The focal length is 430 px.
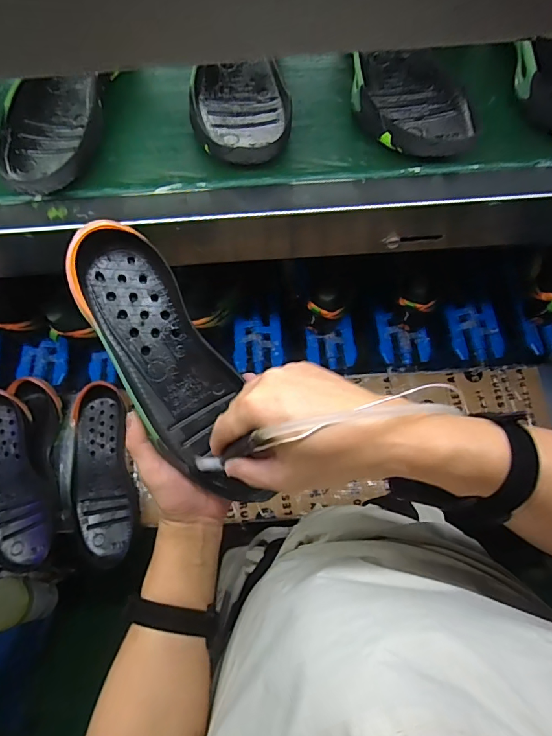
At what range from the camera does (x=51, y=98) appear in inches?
19.01

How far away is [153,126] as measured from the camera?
0.491 m

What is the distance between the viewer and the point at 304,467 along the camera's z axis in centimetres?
27.7

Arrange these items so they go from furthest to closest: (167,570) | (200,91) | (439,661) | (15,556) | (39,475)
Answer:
(39,475), (15,556), (200,91), (167,570), (439,661)

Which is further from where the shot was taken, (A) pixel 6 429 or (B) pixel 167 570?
(A) pixel 6 429

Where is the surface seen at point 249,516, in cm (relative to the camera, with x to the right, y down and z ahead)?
(-4.3, 24.5, 71.2)

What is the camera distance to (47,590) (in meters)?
0.761

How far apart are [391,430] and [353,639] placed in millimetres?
115

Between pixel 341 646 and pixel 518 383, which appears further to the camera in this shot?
pixel 518 383

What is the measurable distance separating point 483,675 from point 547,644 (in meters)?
0.062

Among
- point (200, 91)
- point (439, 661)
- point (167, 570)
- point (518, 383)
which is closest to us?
point (439, 661)

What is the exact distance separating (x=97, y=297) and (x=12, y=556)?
1.602ft

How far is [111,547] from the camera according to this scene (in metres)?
0.674

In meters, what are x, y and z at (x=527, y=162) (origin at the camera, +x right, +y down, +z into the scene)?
(0.272, -0.223, 0.465)

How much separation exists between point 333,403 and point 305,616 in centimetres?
12.8

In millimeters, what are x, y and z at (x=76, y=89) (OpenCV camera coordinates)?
(-224, -313, 484)

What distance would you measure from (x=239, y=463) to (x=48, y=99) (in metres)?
0.469

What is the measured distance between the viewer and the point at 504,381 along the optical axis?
2.631 feet

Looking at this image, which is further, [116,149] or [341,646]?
[116,149]

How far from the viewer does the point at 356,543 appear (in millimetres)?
384

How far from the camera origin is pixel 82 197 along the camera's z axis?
1.503 ft

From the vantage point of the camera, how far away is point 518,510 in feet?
0.960

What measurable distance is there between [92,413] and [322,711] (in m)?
0.666
